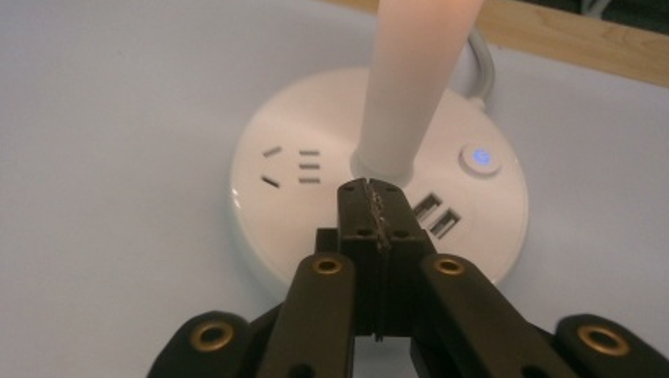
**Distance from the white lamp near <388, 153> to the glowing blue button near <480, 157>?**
Approximately 5.3 cm

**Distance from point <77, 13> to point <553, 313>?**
Approximately 30.5 cm

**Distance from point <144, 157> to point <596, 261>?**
Approximately 21.2 cm

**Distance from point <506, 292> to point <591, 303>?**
Approximately 3.6 cm

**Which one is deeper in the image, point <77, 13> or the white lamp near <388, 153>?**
Point <77, 13>

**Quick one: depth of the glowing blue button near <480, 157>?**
Approximately 14.1 cm

